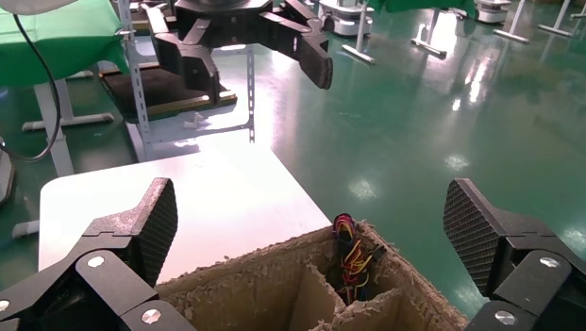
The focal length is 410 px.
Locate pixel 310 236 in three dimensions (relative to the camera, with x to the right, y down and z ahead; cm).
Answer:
(2.1, 8.3, 48.4)

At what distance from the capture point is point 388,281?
0.473 meters

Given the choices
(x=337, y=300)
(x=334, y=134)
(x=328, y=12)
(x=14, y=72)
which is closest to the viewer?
(x=337, y=300)

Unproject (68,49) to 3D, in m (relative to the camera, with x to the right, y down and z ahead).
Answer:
(-0.727, -0.376, 1.307)

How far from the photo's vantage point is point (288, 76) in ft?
12.102

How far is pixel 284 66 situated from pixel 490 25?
12.220 feet

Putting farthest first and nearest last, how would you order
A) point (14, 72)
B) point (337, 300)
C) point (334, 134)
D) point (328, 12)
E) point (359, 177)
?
point (328, 12) → point (334, 134) → point (359, 177) → point (14, 72) → point (337, 300)

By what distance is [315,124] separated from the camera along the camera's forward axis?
9.572 feet

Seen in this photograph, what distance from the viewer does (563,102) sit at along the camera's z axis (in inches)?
142.72

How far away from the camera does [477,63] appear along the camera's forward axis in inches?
172.00

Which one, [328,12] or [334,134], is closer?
[334,134]

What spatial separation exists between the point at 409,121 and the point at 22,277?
8.390 feet

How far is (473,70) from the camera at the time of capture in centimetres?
415.7

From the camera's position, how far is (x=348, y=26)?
15.920ft

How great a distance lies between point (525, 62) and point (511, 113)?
153.9 cm

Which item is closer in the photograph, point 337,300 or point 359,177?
point 337,300

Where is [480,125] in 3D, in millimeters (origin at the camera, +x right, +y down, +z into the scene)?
(1402, -296, 3097)

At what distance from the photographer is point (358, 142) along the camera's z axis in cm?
274.4

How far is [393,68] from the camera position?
4.063 meters

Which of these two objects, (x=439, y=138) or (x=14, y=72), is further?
(x=439, y=138)

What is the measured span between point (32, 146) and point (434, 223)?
2.267 m

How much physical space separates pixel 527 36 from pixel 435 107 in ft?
10.666

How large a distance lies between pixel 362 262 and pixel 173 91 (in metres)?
1.743
